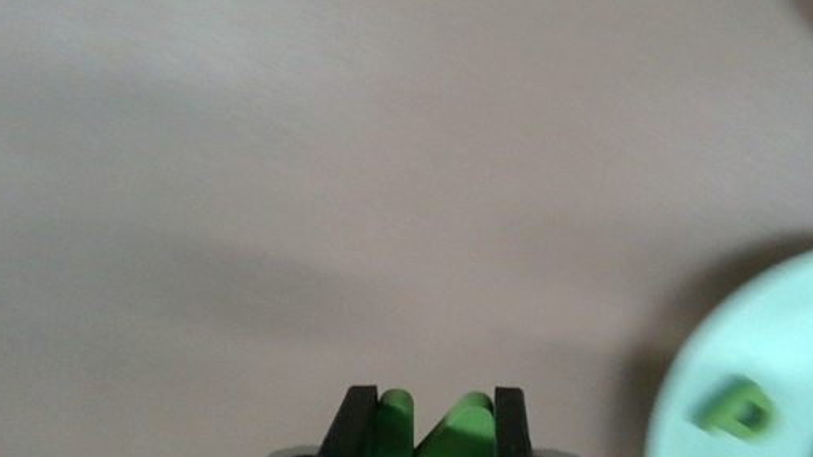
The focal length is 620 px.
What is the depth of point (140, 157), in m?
0.288
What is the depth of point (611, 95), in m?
0.279
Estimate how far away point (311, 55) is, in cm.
28.1
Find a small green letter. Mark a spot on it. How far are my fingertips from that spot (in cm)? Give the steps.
Where the fingertips would meet: pixel (434, 442), depth ~ 16.4 cm
Small green letter: pixel (741, 409), depth ~ 28.2 cm
Ahead = object depth - fingertip depth = 28.2 - 16.4 = 11.8 cm
Right of the fingertips ~ 13.3 cm
Down from the fingertips ~ 3.0 cm
Distance = sqrt(ahead**2 + right**2 + down**2) = sqrt(11.8**2 + 13.3**2 + 3.0**2) = 18.0 cm
